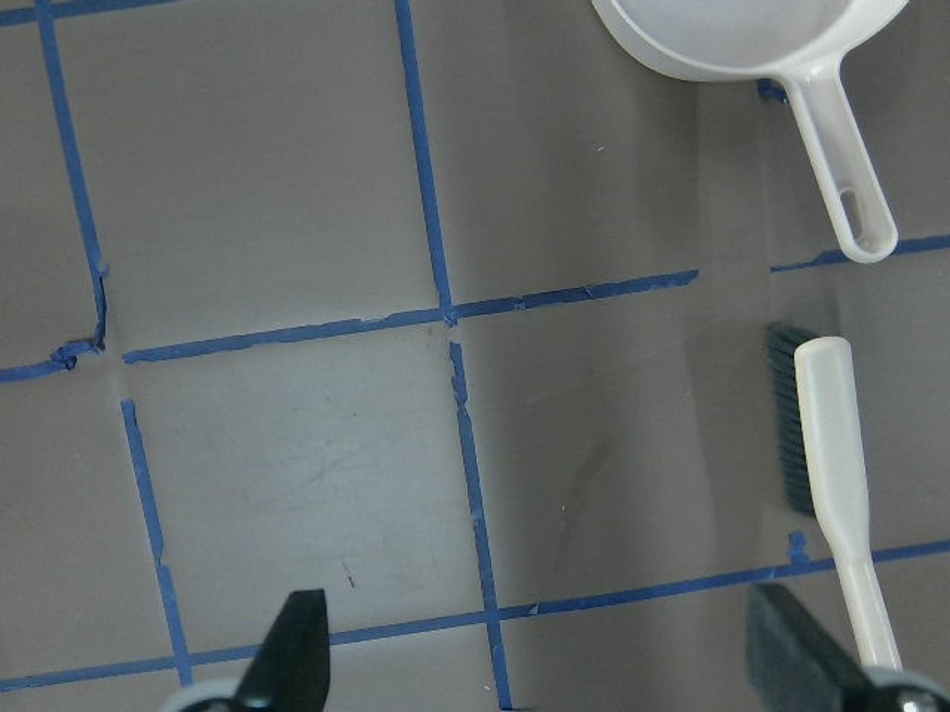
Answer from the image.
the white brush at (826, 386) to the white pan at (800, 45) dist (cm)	24
